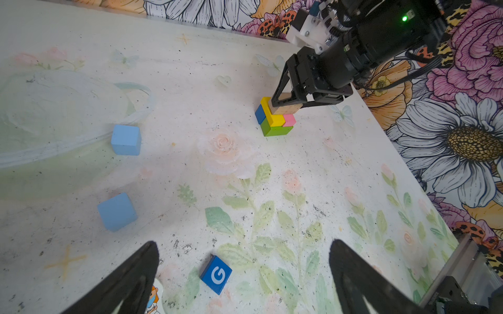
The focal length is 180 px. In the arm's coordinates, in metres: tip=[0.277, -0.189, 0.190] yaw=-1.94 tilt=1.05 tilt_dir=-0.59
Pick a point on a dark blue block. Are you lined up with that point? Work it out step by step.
Dark blue block: pixel (217, 272)
Where the gripper would land if it went straight down: (195, 261)
Gap right in the image ~ 0.027 m
Gap up in the image ~ -0.011 m
Image right, in the arm's axes = (cos(yaw), sin(yaw)) = (cos(-1.94), sin(-1.94)) = (-0.361, -0.933)
Image up, in the arm's axes = (-sin(yaw), cos(yaw)) = (0.933, -0.361)
Move = gap right * image right + gap up * image up = 0.027 * (-0.361, -0.933) + (-0.011) * (0.933, -0.361) = (-0.020, -0.021) m
New position = tip + move = (0.277, -0.189) + (-0.020, -0.021) = (0.257, -0.210) m
Length of the move = sqrt((-0.020)**2 + (-0.021)**2) = 0.029 m
Lined up (within 0.02 m)? 0.029 >= 0.02, so no
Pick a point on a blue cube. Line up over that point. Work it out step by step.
Blue cube: pixel (118, 213)
Where the gripper would land if it went straight down: (195, 261)
Gap right in the image ~ -0.098 m
Gap up in the image ~ 0.045 m
Image right, in the arm's axes = (cos(yaw), sin(yaw)) = (cos(-1.94), sin(-1.94)) = (-0.361, -0.933)
Image up, in the arm's axes = (-sin(yaw), cos(yaw)) = (0.933, -0.361)
Move = gap right * image right + gap up * image up = -0.098 * (-0.361, -0.933) + 0.045 * (0.933, -0.361) = (0.077, 0.075) m
New position = tip + move = (0.277, -0.189) + (0.077, 0.075) = (0.354, -0.114) m
Length of the move = sqrt(0.077**2 + 0.075**2) = 0.107 m
Lined up before the move (within 0.02 m)? 0.107 >= 0.02, so no
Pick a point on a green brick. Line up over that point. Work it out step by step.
Green brick: pixel (275, 131)
Where the gripper would land if it went straight down: (195, 261)
Gap right in the image ~ 0.131 m
Gap up in the image ~ 0.220 m
Image right, in the arm's axes = (cos(yaw), sin(yaw)) = (cos(-1.94), sin(-1.94)) = (-0.361, -0.933)
Image up, in the arm's axes = (-sin(yaw), cos(yaw)) = (0.933, -0.361)
Move = gap right * image right + gap up * image up = 0.131 * (-0.361, -0.933) + 0.220 * (0.933, -0.361) = (0.158, -0.202) m
New position = tip + move = (0.277, -0.189) + (0.158, -0.202) = (0.435, -0.391) m
Length of the move = sqrt(0.158**2 + (-0.202)**2) = 0.256 m
Lined up before the move (within 0.02 m)? 0.256 >= 0.02, so no
